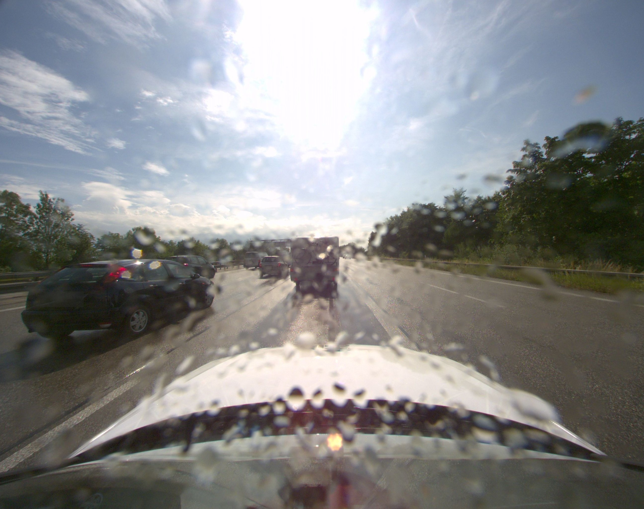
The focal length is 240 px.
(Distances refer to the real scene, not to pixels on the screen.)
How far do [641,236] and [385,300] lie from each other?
14722 mm

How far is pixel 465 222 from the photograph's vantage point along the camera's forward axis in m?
30.8

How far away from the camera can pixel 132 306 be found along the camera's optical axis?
4556 millimetres

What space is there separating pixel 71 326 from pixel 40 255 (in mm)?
40936

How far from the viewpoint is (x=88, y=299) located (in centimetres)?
379

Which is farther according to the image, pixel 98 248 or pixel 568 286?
pixel 98 248

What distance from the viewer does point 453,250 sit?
2820cm

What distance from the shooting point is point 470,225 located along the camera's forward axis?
29.6 metres

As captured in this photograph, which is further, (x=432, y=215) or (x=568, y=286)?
(x=432, y=215)

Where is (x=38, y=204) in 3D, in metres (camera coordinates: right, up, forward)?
(-37.72, 6.25, 31.55)

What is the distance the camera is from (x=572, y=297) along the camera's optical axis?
8.01 meters

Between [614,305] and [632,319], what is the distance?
190 cm

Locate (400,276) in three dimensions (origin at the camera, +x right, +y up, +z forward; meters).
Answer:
(4.82, -1.53, 15.63)

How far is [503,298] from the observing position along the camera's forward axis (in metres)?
7.81

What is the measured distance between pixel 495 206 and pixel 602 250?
1976 centimetres

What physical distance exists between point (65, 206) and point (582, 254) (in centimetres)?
5432

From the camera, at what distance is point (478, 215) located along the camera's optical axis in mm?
30365

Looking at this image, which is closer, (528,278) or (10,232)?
(528,278)

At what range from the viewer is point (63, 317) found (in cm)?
374

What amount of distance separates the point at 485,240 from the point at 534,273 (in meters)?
19.8

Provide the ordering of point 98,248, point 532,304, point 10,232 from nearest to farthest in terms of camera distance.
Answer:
point 532,304, point 10,232, point 98,248

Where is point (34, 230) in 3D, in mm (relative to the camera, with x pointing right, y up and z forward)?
(-39272, 3037, 32413)

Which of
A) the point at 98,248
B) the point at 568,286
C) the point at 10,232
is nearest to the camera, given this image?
the point at 568,286
